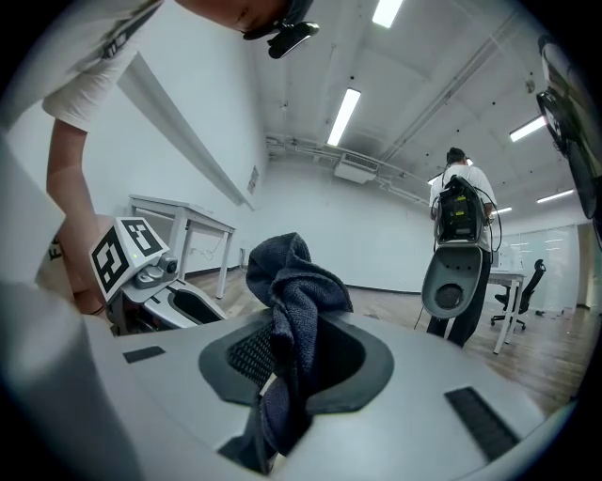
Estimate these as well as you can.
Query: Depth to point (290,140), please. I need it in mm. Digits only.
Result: 2982
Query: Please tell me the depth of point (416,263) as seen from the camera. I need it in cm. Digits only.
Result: 373.3
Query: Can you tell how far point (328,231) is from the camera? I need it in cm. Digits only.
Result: 368.3
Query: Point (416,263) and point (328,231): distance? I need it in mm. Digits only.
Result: 3110
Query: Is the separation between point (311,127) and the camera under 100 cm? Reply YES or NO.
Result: NO.
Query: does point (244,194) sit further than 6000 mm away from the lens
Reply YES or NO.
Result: NO.
